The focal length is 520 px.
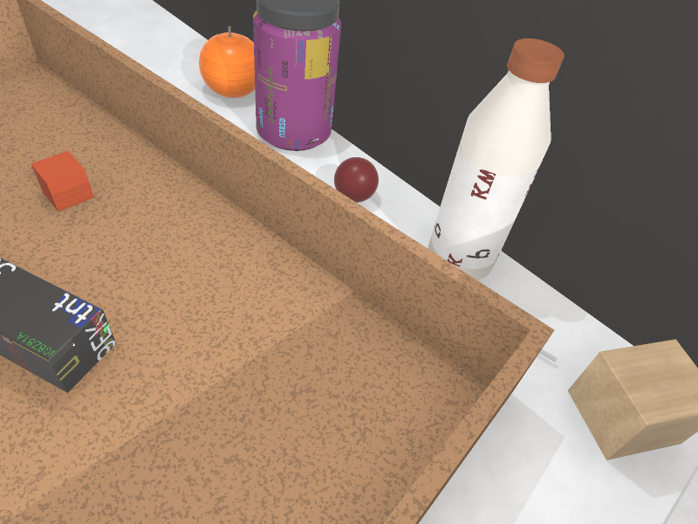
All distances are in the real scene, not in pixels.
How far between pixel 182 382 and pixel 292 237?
14.2 cm

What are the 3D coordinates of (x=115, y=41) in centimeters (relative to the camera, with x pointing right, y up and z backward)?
(-27.9, 26.4, -62.7)

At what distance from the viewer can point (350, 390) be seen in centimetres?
34.3

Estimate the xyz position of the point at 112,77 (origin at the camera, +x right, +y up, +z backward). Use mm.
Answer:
(-215, 168, -478)

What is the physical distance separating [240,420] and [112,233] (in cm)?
19.3

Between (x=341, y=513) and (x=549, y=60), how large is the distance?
0.929 ft

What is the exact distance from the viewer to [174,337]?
0.36 metres

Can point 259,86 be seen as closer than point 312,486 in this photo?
No

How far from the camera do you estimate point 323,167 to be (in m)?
0.51

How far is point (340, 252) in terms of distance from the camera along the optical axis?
0.39 m

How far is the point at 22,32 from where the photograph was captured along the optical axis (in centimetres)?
54.8

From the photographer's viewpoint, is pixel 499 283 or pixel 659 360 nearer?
pixel 659 360

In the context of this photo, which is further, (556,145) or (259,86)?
(556,145)

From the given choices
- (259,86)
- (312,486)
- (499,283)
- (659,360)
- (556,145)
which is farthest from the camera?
(556,145)

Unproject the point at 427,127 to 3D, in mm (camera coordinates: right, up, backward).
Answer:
(130, 221, -863)

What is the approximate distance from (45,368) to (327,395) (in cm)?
16.8

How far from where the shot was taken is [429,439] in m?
0.33

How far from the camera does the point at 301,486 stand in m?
0.30

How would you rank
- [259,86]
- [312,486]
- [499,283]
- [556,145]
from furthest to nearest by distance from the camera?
[556,145]
[259,86]
[499,283]
[312,486]

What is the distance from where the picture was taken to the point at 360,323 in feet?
1.25

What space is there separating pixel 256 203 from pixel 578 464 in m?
0.30

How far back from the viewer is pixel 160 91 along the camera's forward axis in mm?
436

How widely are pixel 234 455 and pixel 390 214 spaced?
24.8 centimetres
